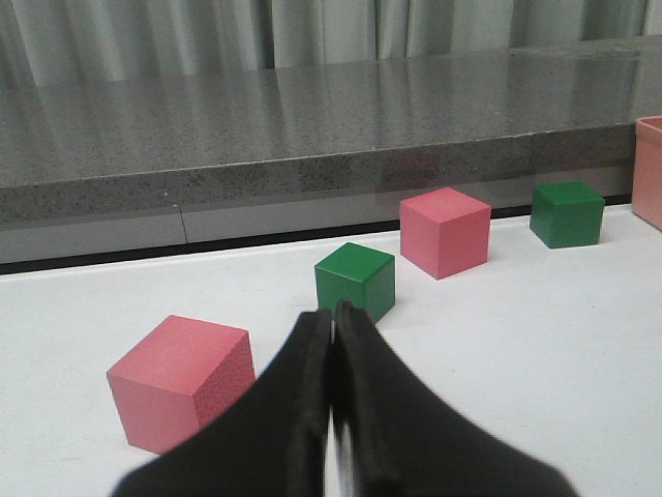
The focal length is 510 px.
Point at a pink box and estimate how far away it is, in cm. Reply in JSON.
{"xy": [445, 223], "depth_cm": 44.4}
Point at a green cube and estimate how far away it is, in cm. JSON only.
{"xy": [566, 209], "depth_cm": 48.5}
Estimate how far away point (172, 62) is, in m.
1.046
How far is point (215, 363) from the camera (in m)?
0.300
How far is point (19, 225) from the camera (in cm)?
51.4
